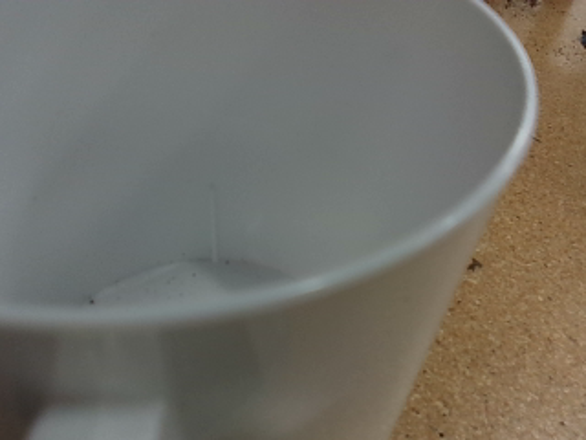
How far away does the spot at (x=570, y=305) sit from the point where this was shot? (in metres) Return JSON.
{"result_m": 0.232}
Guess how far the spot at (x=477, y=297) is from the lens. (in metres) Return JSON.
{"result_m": 0.227}
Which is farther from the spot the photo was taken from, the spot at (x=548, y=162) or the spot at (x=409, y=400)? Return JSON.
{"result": "spot at (x=548, y=162)"}
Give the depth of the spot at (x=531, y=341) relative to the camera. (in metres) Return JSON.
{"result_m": 0.215}
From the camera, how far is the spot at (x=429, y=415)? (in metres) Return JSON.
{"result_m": 0.186}
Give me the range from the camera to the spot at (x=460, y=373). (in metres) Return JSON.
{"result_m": 0.200}
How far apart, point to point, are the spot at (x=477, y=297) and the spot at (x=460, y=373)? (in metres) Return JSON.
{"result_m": 0.038}
